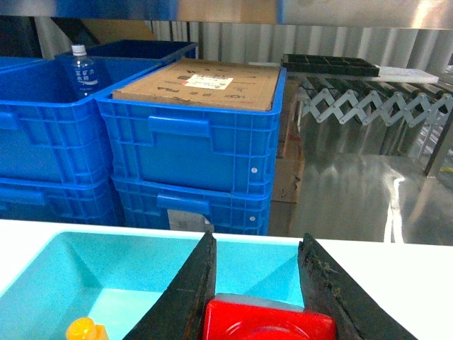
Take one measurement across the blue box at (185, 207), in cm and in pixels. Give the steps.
Real size ≈ 30.9 cm
Edge pixels: (121, 201), (268, 216)
Size in the image = √((268 − 121)² + (216 − 201)²) = 148 px
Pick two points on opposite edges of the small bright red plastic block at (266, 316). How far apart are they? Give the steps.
Real size ≈ 3.3 cm
Edge pixels: (206, 316), (329, 316)
Size in the image = 329 − 206 = 123 px
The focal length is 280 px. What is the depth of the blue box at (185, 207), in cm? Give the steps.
Depth = focal length × real size / size in the image = 280 × 30.9 / 148 = 58.5 cm
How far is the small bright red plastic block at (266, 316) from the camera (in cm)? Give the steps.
Depth = focal length × real size / size in the image = 280 × 3.3 / 123 = 7.5 cm
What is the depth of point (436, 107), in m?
1.324
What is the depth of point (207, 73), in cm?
72.1
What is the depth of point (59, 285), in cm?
35.5
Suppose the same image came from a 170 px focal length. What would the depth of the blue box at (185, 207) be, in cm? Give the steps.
Depth = focal length × real size / size in the image = 170 × 30.9 / 148 = 35.5 cm
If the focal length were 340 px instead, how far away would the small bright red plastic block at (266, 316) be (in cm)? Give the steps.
Depth = focal length × real size / size in the image = 340 × 3.3 / 123 = 9.1 cm
